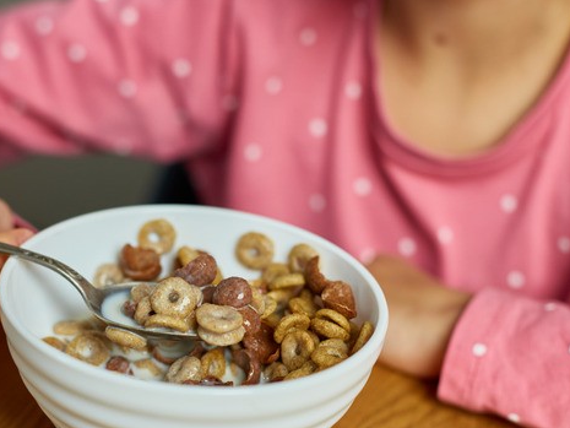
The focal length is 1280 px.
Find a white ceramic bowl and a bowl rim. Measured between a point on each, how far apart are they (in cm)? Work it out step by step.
White ceramic bowl: at (175, 415), depth: about 42.7 cm
Bowl rim: at (193, 388), depth: about 42.3 cm
Difference across the image: about 1.1 cm
Depth difference = 42.7 - 42.3 = 0.4 cm
Total distance = sqrt(difference across the image^2 + depth difference^2) = sqrt(1.1^2 + 0.4^2) = 1.2 cm
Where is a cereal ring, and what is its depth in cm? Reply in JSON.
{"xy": [174, 297], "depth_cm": 48.9}
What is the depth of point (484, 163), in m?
0.71
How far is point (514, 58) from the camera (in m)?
0.72
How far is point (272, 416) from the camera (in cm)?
43.4
